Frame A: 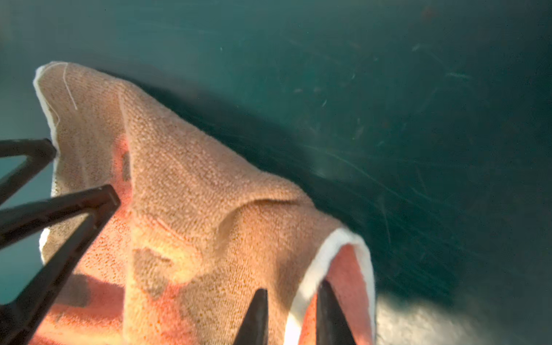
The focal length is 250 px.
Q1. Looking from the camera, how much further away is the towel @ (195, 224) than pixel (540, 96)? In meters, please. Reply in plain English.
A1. 0.040 m, approximately.

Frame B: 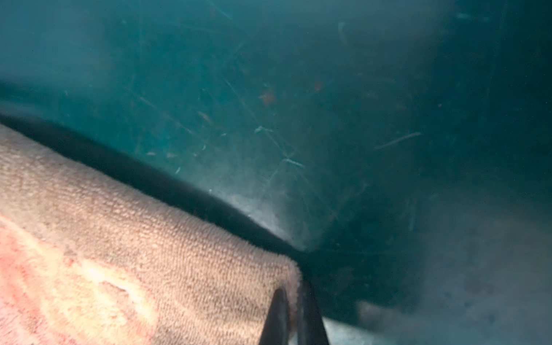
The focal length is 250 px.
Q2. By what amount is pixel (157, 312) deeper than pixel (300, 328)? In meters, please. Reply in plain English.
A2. It's 0.029 m deeper.

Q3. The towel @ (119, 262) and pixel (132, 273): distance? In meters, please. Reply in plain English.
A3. My estimate is 0.007 m.

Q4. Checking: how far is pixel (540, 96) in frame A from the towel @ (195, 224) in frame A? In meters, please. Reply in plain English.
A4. Just about 0.135 m.

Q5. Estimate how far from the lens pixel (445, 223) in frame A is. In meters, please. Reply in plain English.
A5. I'd estimate 0.091 m.

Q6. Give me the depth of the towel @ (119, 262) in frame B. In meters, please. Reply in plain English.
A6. Around 0.102 m.

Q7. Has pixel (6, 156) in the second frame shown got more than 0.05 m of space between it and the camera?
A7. Yes

